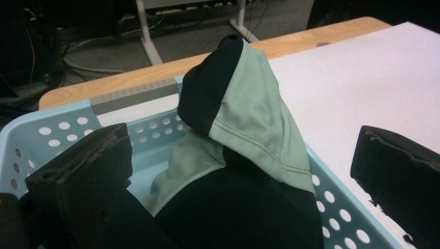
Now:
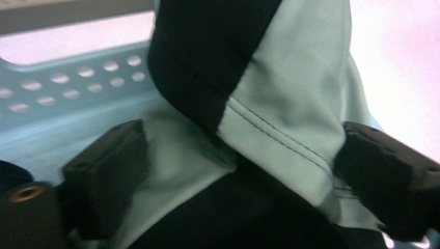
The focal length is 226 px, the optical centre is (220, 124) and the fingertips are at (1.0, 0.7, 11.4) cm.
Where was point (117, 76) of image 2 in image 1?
[169, 127]
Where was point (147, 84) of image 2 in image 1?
[183, 131]
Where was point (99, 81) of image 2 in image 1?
[158, 131]
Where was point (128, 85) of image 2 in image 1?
[174, 133]
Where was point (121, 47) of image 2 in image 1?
[173, 109]
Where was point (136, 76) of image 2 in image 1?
[179, 127]
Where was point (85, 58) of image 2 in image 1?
[155, 117]
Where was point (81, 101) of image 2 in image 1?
[147, 144]
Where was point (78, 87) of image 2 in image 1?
[147, 135]
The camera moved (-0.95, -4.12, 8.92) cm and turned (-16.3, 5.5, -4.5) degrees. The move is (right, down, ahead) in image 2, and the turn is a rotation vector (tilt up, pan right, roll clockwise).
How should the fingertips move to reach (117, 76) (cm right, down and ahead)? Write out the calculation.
Same point in image 1: (169, 127)
Lens distortion: small
Corrected for the turn = (169, 127) rotated by (16.3, -5.5, 4.5) degrees = (145, 55)
Shift in x = 145 − 117 = 28 px
Pixels from centre = 145 − 220 = -75 px
Depth = (focal length × move right − pixels from centre × move ahead) / shift = (226 × (-0.95) − (-75) × 8.92) / 28 = (-214.7 − (-669)) / 28 = 454.3 / 28 = 16.2 cm
Right of the camera = (x − centre x) × depth / focal length = (117 − 220) × 16.2 / 226 = -7.4 cm
Down from the camera = (y − centre y) × depth / focal length = (76 − 124) × 16.2 / 226 = -3.4 cm
From the fingertips = (right, down, depth) − fingertips = (-7.4, -3.4, 16.2) − (1.0, 0.7, 11.4) = (-8.4, -4.1, 4.8) cm
Would the fingertips close on that exact spot? no
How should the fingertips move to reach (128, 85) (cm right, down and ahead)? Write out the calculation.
Same point in image 1: (174, 133)
Lens distortion: small
Corrected for the turn = (174, 133) rotated by (16.3, -5.5, 4.5) degrees = (151, 62)
Shift in x = 151 − 128 = 23 px
Pixels from centre = 151 − 220 = -69 px
Depth = (focal length × move right − pixels from centre × move ahead) / shift = (226 × (-0.95) − (-69) × 8.92) / 23 = (-214.7 − (-615.48)) / 23 = 400.78 / 23 = 17.4 cm
Right of the camera = (x − centre x) × depth / focal length = (128 − 220) × 17.4 / 226 = -7.1 cm
Down from the camera = (y − centre y) × depth / focal length = (85 − 124) × 17.4 / 226 = -3.0 cm
From the fingertips = (right, down, depth) − fingertips = (-7.1, -3.0, 17.4) − (1.0, 0.7, 11.4) = (-8.1, -3.7, 6.0) cm
Would the fingertips close on that exact spot? no
